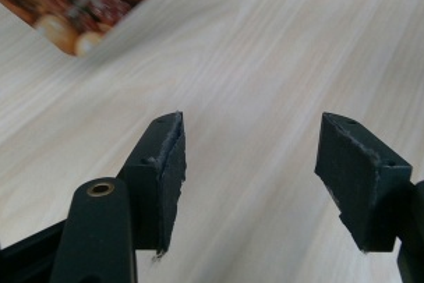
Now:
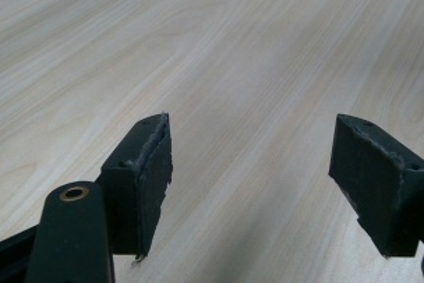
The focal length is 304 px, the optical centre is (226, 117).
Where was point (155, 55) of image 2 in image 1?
[124, 115]
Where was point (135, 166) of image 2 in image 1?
on the gripper
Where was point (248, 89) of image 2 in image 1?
[225, 155]
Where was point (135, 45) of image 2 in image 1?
[103, 103]
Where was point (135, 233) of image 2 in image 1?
on the gripper
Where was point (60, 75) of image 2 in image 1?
[21, 145]
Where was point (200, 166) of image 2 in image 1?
[171, 256]
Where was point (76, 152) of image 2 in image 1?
hidden
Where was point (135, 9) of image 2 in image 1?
[104, 58]
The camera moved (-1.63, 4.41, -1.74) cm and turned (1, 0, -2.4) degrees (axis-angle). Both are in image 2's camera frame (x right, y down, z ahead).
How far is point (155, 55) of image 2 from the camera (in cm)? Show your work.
Match in image 1: (124, 115)
Lens distortion: small
Without the rotation = (124, 115) rotated by (-1, 0, 2.4) degrees = (124, 116)
Shift in y = 116 - 55 = 61 px
Pixels from centre = 116 - 117 = -1 px
Depth = (focal length · move down - pixels from centre · move ahead) / shift = (304 · 4.41 - (-1) · (-1.74)) / 61 = (1340.64 - 1.74) / 61 = 1338.9 / 61 = 21.9 cm
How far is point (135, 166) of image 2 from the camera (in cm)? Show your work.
Match in image 1: it moves with the camera, so can't triangulate
Depth by eye ≈ 7.1 cm
